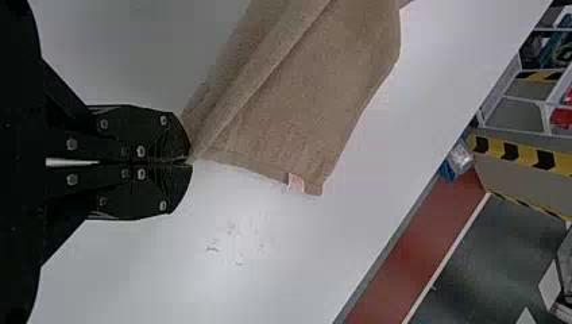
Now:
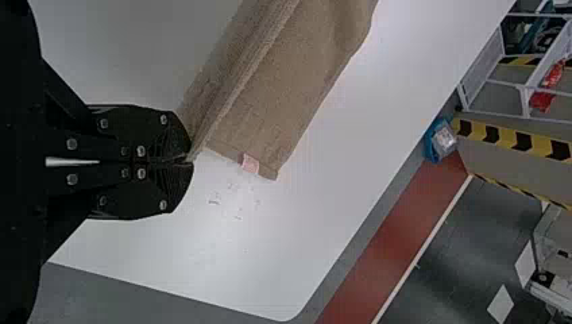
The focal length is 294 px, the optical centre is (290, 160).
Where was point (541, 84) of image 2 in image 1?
[563, 100]
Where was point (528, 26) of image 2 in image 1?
[545, 40]
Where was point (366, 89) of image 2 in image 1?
[379, 121]
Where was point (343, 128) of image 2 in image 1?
[355, 163]
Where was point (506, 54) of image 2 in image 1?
[523, 69]
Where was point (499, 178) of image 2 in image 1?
[520, 197]
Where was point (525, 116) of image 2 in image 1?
[546, 133]
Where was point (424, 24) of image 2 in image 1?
[441, 51]
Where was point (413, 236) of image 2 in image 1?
[428, 257]
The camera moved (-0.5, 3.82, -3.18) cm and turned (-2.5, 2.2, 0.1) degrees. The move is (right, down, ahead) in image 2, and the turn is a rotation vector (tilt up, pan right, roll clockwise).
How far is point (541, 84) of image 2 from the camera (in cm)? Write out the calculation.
Match in image 1: (563, 100)
Lens distortion: small
Without the rotation = (563, 100) rotated by (2.5, -2.2, -0.1) degrees = (545, 88)
Parallax in x = 545 - 541 = 4 px, too small to triangulate
Depth ≈ 177.2 cm
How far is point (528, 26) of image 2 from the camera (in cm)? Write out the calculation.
Match in image 1: (545, 40)
Lens distortion: small
Without the rotation = (545, 40) rotated by (2.5, -2.2, -0.1) degrees = (530, 28)
Parallax in x = 530 - 528 = 2 px, too small to triangulate
Depth ≈ 238.5 cm
